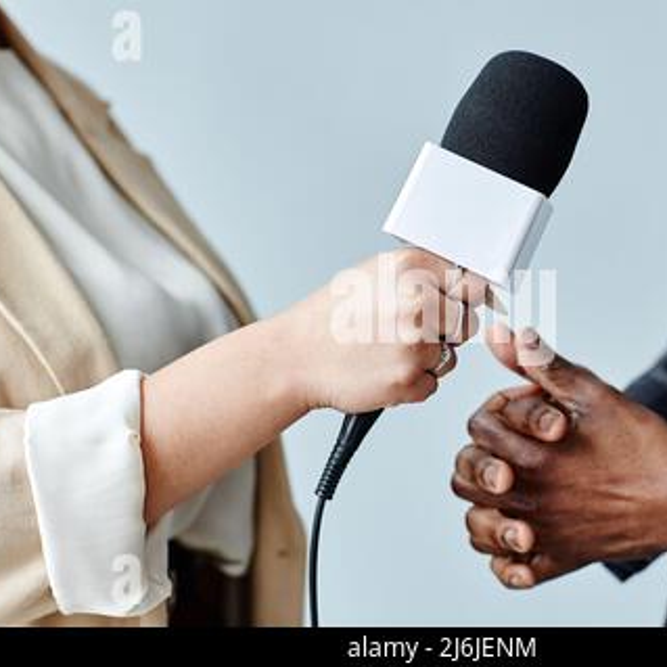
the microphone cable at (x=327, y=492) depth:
113cm
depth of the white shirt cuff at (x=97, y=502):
113cm
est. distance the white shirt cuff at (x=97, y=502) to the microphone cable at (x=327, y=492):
13cm
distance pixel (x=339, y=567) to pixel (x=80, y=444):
41cm
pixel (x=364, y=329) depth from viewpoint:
109cm
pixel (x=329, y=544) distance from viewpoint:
150cm
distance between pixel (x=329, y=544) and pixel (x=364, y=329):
44cm
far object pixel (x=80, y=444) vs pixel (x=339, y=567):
pixel (x=339, y=567)
